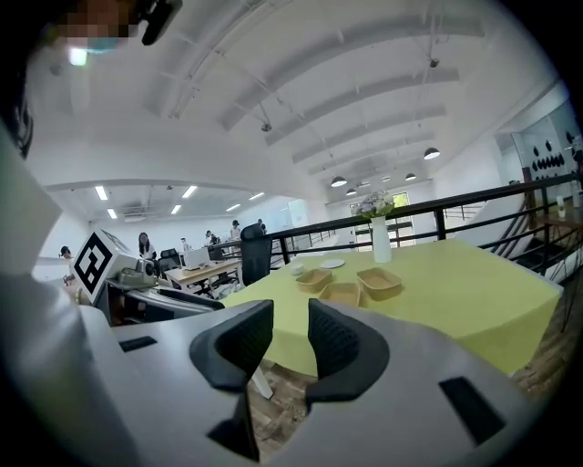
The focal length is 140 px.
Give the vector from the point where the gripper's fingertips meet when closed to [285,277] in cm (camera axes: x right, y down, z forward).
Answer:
(-1.5, 21.1, 63.7)

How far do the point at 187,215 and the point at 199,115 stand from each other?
3657mm

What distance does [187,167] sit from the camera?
200.6 centimetres

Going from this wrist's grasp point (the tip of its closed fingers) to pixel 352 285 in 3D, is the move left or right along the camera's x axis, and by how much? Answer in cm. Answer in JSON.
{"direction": "right", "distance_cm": 22.1}

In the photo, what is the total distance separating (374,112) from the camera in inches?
108.36

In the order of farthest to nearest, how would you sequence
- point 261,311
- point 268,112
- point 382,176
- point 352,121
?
point 382,176 > point 352,121 > point 268,112 > point 261,311

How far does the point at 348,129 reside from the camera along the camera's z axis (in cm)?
354.1

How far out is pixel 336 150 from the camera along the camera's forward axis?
442.0 cm

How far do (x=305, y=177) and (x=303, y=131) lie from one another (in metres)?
2.159

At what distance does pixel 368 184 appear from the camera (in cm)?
583.7

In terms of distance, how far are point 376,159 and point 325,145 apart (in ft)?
8.158

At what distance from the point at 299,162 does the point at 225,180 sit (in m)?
3.092

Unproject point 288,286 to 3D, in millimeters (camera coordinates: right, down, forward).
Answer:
(-6, 265, 618)

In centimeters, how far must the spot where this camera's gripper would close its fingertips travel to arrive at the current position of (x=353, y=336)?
6.4

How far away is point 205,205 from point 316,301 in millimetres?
5797

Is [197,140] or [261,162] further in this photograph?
[261,162]

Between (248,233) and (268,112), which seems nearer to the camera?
(248,233)

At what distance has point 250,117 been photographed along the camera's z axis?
8.203 feet

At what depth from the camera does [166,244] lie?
3694 mm

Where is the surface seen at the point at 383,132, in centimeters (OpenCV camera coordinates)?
(306.6, -320.4, 342.6)

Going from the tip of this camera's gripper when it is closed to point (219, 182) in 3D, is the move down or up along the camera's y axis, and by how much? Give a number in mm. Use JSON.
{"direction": "up", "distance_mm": 1027}

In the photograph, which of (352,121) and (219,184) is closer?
(219,184)

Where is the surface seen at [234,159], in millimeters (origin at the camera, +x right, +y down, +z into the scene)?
(-1297, -1685, 2915)

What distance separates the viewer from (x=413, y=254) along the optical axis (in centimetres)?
59.0

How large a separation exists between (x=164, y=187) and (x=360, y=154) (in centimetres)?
671.7

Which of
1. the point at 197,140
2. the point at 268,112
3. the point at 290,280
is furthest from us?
the point at 268,112

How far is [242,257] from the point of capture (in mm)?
1521
